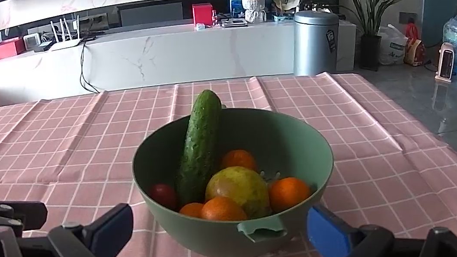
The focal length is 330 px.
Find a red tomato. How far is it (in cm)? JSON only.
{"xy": [164, 192], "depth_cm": 31.4}
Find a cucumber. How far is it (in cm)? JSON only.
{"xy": [196, 171], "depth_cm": 33.4}
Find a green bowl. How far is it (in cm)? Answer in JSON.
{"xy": [285, 145], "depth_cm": 37.5}
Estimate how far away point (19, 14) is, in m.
1.77
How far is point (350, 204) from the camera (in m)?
0.34
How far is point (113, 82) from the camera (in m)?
1.83
